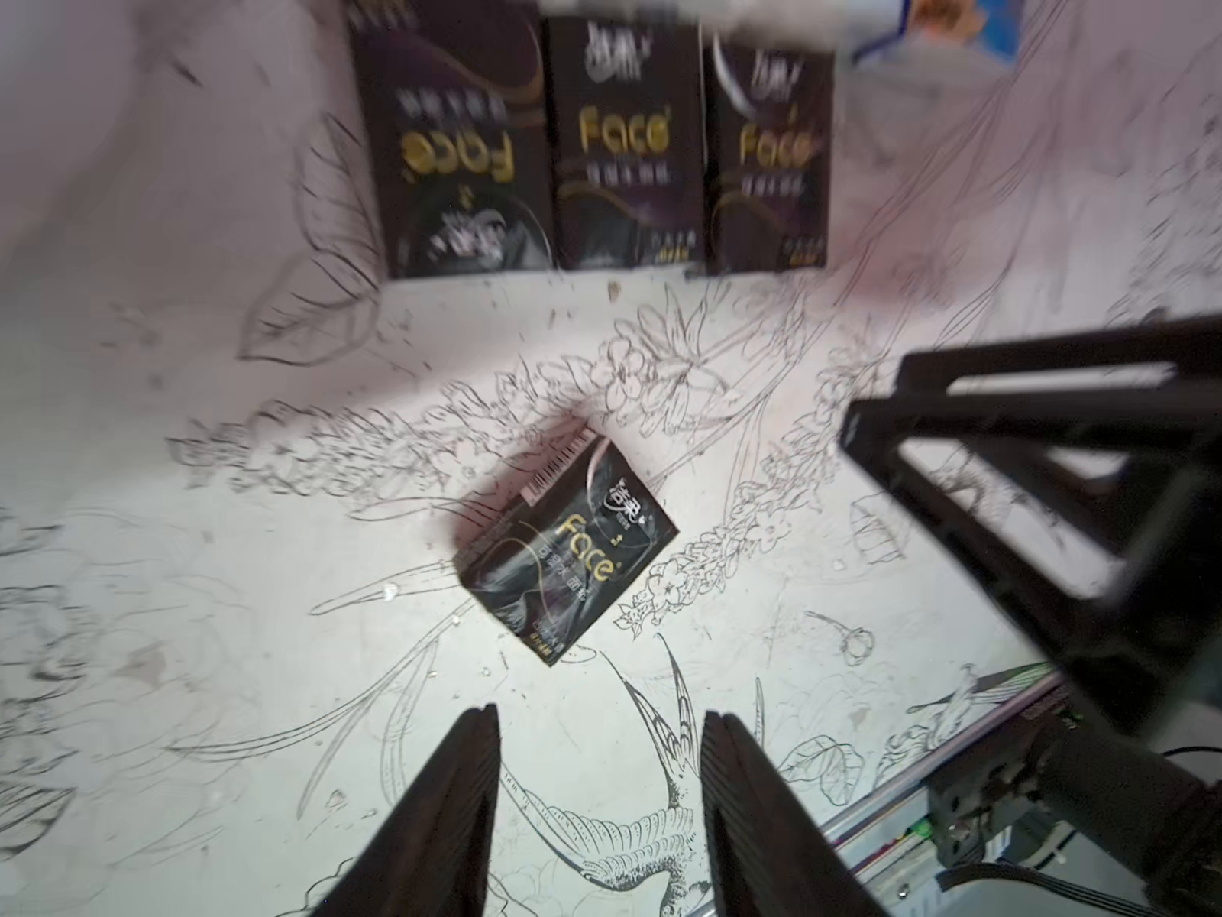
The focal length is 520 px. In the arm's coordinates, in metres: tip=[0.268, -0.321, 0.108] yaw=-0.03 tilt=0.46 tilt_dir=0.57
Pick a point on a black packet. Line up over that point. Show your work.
Black packet: pixel (584, 529)
Where the gripper would land: (517, 575)
Gap right in the picture ≈ 0.022 m
Gap up in the picture ≈ 0.012 m
Picture right, in the arm's axes = (cos(yaw), sin(yaw)) = (cos(-0.03), sin(-0.03)) = (1.000, -0.030)
Picture up, in the arm's axes = (-sin(yaw), cos(yaw)) = (0.030, 1.000)
Move = gap right × picture right + gap up × picture up = 0.022 × (1.000, -0.030) + 0.012 × (0.030, 1.000) = (0.022, 0.011) m
Target = tip + move = (0.268, -0.321) + (0.022, 0.011) = (0.290, -0.310) m
Distance to move = √(0.022² + 0.011²) = 0.025 m
Lined up before the move (within 0.02 m)? 0.025 ≥ 0.02, so no
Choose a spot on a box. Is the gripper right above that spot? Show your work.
Box: pixel (625, 68)
Where the gripper would land: (517, 575)
Gap right in the picture ≈ 0.034 m
Gap up in the picture ≈ 0.133 m
Picture right, in the arm's axes = (cos(yaw), sin(yaw)) = (cos(-0.03), sin(-0.03)) = (1.000, -0.030)
Picture up, in the arm's axes = (-sin(yaw), cos(yaw)) = (0.030, 1.000)
Move = gap right × picture right + gap up × picture up = 0.034 × (1.000, -0.030) + 0.133 × (0.030, 1.000) = (0.038, 0.132) m
Target = tip + move = (0.268, -0.321) + (0.038, 0.132) = (0.306, -0.189) m
Distance to move = √(0.038² + 0.132²) = 0.137 m
Lined up (within 0.02 m)? 0.137 ≥ 0.02, so no
